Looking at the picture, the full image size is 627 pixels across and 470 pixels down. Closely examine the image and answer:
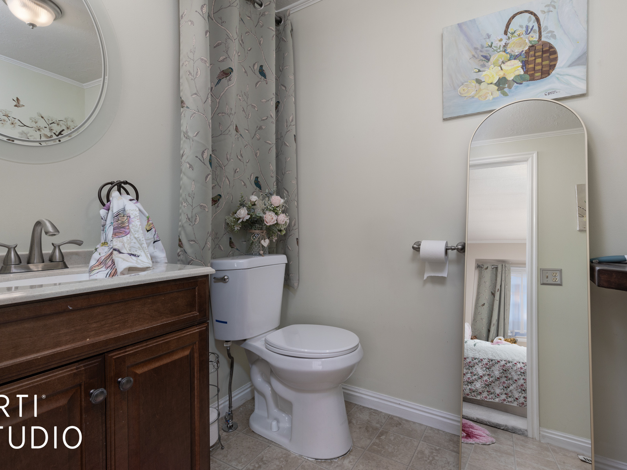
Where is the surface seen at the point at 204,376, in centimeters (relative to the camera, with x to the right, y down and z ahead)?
(-36, 47, 114)

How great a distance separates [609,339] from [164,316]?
1.70 metres

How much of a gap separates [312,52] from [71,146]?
4.89ft

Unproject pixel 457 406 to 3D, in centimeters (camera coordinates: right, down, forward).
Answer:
(72, 85, 169)

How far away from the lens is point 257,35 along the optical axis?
2.05 meters

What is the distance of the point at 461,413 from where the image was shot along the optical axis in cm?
152

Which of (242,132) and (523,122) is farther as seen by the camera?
(242,132)

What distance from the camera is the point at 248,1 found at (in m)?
2.00

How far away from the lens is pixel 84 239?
130 cm

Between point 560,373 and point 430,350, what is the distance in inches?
22.2

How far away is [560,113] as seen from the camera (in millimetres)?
1428

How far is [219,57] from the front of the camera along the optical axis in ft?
5.83

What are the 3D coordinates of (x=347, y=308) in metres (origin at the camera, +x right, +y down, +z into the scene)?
(0.20, 0.44, 2.01)

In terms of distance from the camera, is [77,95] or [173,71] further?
[173,71]

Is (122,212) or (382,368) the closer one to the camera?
(122,212)

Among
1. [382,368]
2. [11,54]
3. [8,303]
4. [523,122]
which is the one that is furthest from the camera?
[382,368]

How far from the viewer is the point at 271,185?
80.7 inches

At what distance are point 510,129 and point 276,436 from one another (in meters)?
1.80

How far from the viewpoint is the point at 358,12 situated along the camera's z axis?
1.97 metres

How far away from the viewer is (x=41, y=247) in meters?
1.13

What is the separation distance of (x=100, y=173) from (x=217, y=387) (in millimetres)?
1113

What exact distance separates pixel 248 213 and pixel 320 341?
30.4 inches

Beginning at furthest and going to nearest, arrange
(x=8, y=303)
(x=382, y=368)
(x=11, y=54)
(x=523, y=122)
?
(x=382, y=368), (x=523, y=122), (x=11, y=54), (x=8, y=303)
